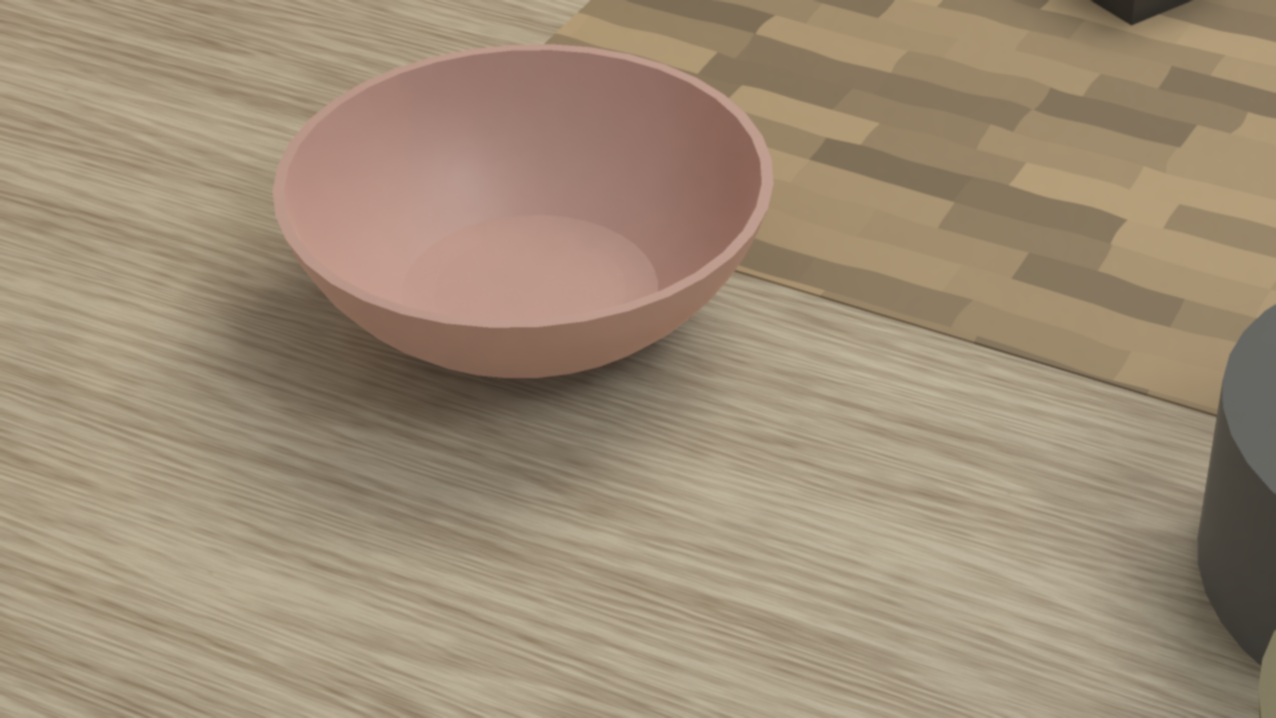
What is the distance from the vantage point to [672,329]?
0.647 meters

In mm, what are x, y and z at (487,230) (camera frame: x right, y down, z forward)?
(-41, -35, 710)

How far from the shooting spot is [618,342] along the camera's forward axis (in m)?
0.631

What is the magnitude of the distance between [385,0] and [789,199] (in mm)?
169

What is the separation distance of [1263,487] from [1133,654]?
0.053 metres

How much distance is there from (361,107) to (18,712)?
0.202m

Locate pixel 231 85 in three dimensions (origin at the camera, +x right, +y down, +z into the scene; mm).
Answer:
(-123, -83, 781)

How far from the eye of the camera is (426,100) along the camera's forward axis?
0.711 meters

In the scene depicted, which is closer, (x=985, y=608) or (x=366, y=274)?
(x=985, y=608)

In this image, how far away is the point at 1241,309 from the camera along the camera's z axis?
683 millimetres

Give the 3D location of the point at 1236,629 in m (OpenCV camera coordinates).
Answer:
(0.136, 0.061, 0.584)

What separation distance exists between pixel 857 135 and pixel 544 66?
99 mm

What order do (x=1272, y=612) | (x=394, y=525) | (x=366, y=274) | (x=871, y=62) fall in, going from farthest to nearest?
(x=871, y=62)
(x=366, y=274)
(x=394, y=525)
(x=1272, y=612)

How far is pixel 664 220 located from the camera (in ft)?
2.300

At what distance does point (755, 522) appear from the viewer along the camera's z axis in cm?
62.2

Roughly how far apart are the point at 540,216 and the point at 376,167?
4.8 cm

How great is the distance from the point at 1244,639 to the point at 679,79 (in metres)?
0.222

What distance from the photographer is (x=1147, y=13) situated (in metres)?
0.799

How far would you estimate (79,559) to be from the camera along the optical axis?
615mm

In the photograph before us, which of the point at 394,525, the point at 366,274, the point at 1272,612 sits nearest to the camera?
the point at 1272,612

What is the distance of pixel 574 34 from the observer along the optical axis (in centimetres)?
79.9

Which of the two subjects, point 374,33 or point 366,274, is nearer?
point 366,274
